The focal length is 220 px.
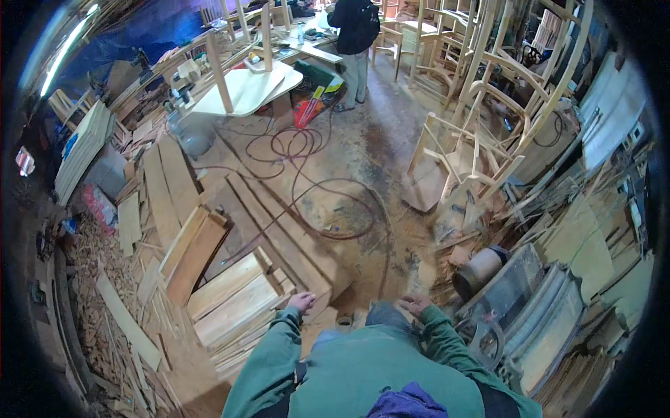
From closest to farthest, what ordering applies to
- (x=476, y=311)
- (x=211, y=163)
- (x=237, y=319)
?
(x=476, y=311) → (x=237, y=319) → (x=211, y=163)

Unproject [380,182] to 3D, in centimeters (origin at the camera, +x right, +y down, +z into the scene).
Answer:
(37.5, -13.8, 163.2)

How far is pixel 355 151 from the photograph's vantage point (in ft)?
5.818

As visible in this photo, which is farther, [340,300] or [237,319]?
[340,300]

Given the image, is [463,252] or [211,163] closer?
[463,252]

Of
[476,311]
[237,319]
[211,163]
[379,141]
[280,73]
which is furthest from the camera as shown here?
[379,141]

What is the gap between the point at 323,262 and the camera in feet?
4.170

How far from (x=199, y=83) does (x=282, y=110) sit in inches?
30.86

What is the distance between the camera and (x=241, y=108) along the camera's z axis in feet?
3.391

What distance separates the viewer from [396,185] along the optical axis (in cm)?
162.0

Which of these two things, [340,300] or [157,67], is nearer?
[340,300]

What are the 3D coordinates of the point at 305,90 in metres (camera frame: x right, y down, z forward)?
(-0.213, -0.905, 1.580)

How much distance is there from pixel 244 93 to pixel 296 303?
1155 mm

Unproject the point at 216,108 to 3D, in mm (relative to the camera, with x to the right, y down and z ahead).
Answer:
(-675, -543, 1041)

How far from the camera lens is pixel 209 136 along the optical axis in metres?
1.768

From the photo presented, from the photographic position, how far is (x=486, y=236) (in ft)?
4.351

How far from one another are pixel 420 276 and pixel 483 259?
45.7 cm

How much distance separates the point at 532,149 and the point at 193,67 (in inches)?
116.82

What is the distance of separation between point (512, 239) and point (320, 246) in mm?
1451

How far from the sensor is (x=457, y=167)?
1.317m

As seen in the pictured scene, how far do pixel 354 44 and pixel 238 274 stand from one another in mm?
1863

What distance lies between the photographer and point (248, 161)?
170.1 centimetres

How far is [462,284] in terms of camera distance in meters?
0.994
